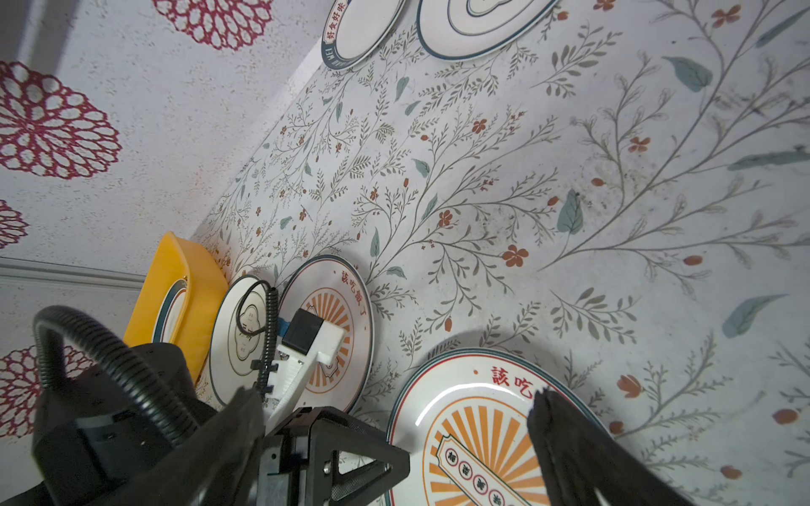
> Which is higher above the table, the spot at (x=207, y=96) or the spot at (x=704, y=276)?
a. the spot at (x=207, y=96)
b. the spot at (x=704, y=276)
a.
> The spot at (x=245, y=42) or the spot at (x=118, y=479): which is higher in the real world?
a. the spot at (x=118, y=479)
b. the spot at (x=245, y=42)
a.
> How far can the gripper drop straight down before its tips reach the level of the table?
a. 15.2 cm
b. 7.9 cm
a.
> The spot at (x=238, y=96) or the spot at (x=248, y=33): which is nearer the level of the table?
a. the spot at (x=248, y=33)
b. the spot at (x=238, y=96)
b.
